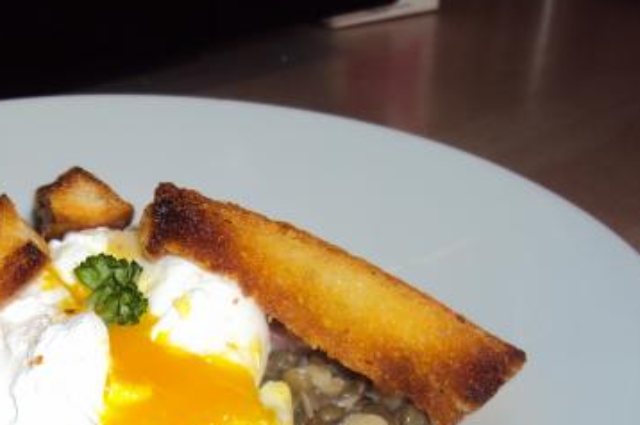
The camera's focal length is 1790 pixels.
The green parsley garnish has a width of 1.9 centimetres.
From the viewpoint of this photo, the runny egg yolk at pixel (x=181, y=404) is 42.0 centimetres away.
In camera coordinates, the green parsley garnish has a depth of 43.5 centimetres.
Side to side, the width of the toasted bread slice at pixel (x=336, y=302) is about 2.4 centimetres.
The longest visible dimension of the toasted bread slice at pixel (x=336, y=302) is 9.6 centimetres.
